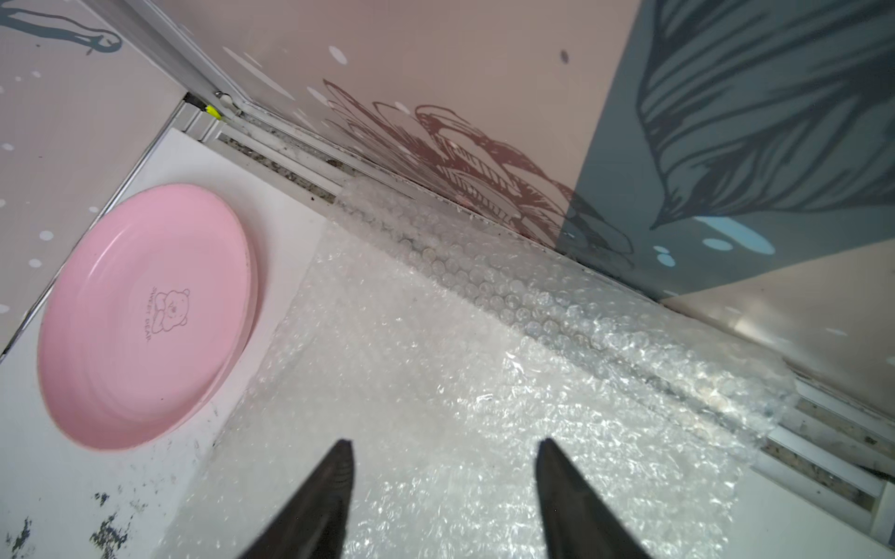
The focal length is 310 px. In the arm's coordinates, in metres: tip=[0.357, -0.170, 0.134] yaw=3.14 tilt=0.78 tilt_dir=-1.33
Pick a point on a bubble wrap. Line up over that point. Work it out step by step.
Bubble wrap: pixel (402, 365)
Where the gripper would land: (488, 414)
Error right in the picture ≈ -0.060 m
Error up in the picture ≈ 0.029 m
Picture right, in the arm's axes = (cos(yaw), sin(yaw)) = (cos(3.14), sin(3.14)) = (-1.000, 0.002)
Picture up, in the arm's axes = (-sin(yaw), cos(yaw)) = (-0.002, -1.000)
Move = error right * picture right + error up * picture up = -0.060 * (-1.000, 0.002) + 0.029 * (-0.002, -1.000) = (0.060, -0.029) m
Goal = tip + move = (0.357, -0.170) + (0.060, -0.029) = (0.417, -0.199) m
Distance to move = sqrt(0.060^2 + (-0.029)^2) = 0.067 m
Lined up already (within 0.02 m)? 0.067 >= 0.02, so no
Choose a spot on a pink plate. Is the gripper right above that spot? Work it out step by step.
Pink plate: pixel (150, 307)
Where the gripper would land: (488, 414)
Error right in the picture ≈ -0.282 m
Error up in the picture ≈ 0.073 m
Picture right, in the arm's axes = (cos(yaw), sin(yaw)) = (cos(3.14), sin(3.14)) = (-1.000, 0.002)
Picture up, in the arm's axes = (-sin(yaw), cos(yaw)) = (-0.002, -1.000)
Move = error right * picture right + error up * picture up = -0.282 * (-1.000, 0.002) + 0.073 * (-0.002, -1.000) = (0.282, -0.074) m
Goal = tip + move = (0.357, -0.170) + (0.282, -0.074) = (0.639, -0.244) m
Distance to move = sqrt(0.282^2 + (-0.074)^2) = 0.292 m
Lined up (within 0.02 m)? 0.292 >= 0.02, so no
